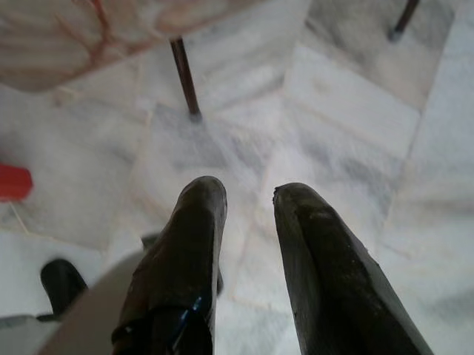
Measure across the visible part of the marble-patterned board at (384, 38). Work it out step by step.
Physical span ~ 30.6 cm
Endpoints: (309, 14), (440, 56)
Apparent span = sqrt((440 - 309)**2 + (56 - 14)**2) = 138 px
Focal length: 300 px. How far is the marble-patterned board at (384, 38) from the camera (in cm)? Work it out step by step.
Distance from the camera = focal length * physical span / apparent span = 300 * 30.6 / 138 = 66.5 cm
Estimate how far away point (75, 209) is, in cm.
63.3
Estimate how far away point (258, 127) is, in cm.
65.0
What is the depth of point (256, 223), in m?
0.649
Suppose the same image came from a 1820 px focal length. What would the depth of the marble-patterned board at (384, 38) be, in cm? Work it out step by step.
Distance from the camera = focal length * physical span / apparent span = 1820 * 30.6 / 138 = 403.6 cm
